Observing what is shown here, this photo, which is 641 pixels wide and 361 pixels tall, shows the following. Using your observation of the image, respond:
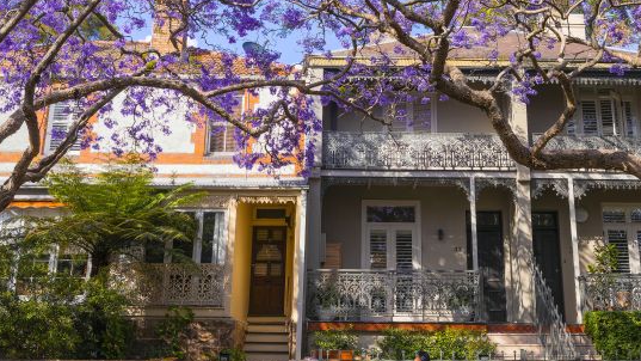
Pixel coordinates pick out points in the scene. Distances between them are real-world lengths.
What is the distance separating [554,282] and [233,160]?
8.71m

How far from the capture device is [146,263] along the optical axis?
16575 mm

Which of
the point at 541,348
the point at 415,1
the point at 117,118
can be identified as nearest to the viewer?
the point at 415,1

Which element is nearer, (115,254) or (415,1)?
(415,1)

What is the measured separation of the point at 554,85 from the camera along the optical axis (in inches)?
770

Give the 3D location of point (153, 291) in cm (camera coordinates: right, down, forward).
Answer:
(-375, 250, 1644)

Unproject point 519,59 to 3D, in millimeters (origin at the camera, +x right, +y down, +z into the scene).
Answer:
(3230, -1957, 11626)

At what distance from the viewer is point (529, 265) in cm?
1702

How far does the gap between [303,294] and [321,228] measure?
2.29m

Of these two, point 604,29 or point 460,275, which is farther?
point 460,275

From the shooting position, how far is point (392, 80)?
1340cm

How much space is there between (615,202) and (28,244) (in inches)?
557

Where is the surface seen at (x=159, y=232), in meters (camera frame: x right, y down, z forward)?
(-3.47, 1.13, 15.80)

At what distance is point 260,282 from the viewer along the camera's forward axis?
18.7 metres

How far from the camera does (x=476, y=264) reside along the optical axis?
17.0 m

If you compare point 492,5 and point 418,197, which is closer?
point 492,5

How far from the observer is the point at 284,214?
750 inches

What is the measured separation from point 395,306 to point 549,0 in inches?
320

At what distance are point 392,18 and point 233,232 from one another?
27.5 feet

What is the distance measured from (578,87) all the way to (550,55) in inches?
44.3

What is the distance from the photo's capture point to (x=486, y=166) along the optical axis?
17844mm

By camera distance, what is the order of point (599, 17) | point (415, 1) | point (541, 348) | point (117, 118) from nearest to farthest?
point (415, 1), point (599, 17), point (541, 348), point (117, 118)

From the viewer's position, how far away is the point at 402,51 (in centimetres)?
1832
